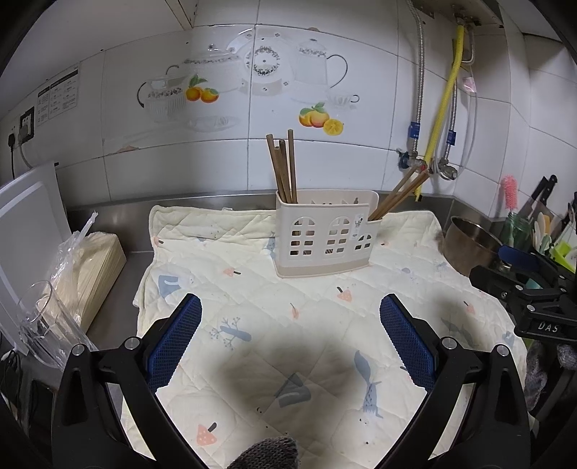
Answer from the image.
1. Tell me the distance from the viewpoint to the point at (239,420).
From where the picture was taken, the point at (239,420) is about 173 mm away.
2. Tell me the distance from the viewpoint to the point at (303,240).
From where the picture was taken, the point at (303,240) is about 364 mm away.
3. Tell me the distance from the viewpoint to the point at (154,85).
From where the picture was taken, the point at (154,85) is about 298 mm away.
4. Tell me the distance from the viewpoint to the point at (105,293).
From where the picture was taken, the point at (105,293) is about 295 mm away.
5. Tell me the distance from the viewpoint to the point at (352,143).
From where the picture was taken, the point at (352,143) is about 457 mm away.
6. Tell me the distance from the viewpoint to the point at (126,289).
From where the picture was taken, the point at (126,289) is about 328 mm away.
